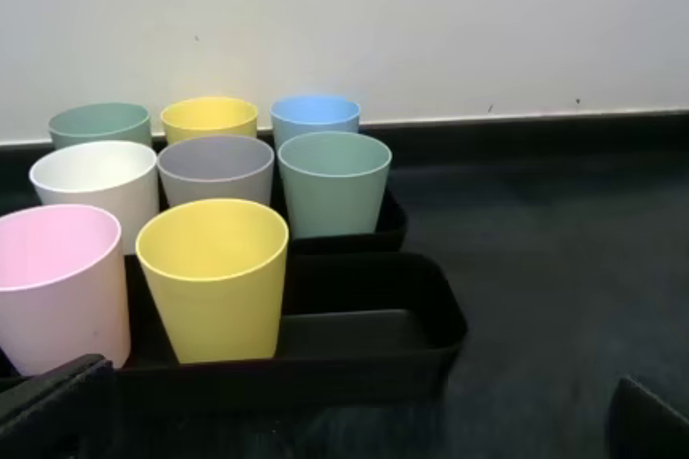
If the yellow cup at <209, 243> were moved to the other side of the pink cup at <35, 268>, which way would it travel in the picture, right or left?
Left

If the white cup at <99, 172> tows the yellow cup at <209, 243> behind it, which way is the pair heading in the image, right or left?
Left

